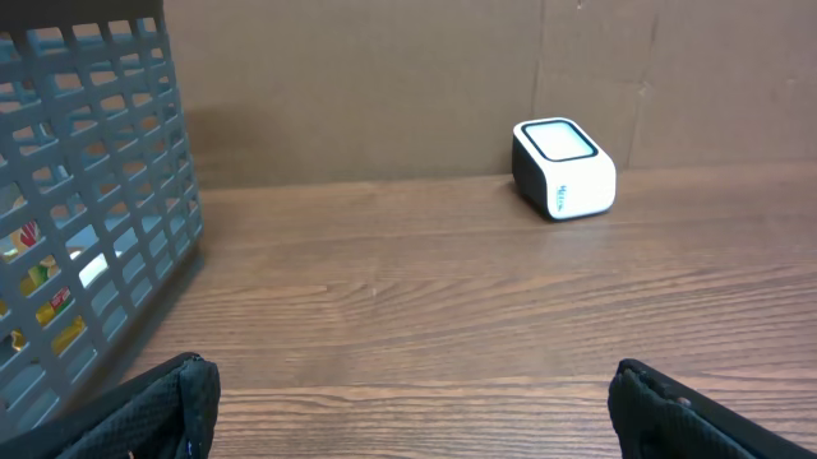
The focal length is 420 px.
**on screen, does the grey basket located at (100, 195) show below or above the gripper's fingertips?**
Above.

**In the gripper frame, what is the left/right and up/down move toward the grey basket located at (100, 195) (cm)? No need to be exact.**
21 cm left, 3 cm down.

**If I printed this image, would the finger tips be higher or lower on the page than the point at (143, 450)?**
Higher.

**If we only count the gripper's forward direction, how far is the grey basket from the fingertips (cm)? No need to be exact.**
19 cm.

